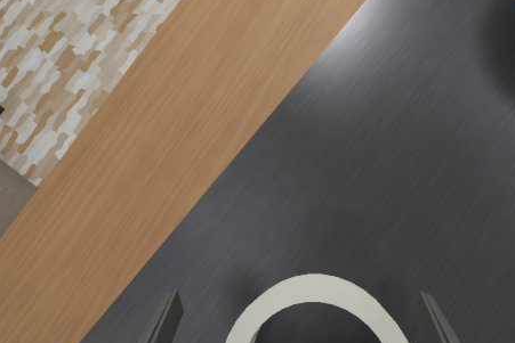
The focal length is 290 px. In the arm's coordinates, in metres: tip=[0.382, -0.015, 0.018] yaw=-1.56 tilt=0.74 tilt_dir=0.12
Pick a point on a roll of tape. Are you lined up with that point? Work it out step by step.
Roll of tape: at (324, 292)
Spot straight below the gripper: (300, 295)
Offset right in the image ≈ 0.013 m
Offset up in the image ≈ 0.002 m
Image right, in the arm's axes = (cos(yaw), sin(yaw)) = (cos(-1.56), sin(-1.56)) = (0.011, -1.000)
Image up, in the arm's axes = (-sin(yaw), cos(yaw)) = (1.000, 0.011)
Move = offset right × image right + offset up × image up = 0.013 × (0.011, -1.000) + 0.002 × (1.000, 0.011) = (0.002, -0.013) m
Goal = tip + move = (0.382, -0.015) + (0.002, -0.013) = (0.384, -0.028) m
Distance to move = √(0.002² + (-0.013)²) = 0.013 m
Lined up (within 0.02 m)? 0.013 < 0.02, so yes
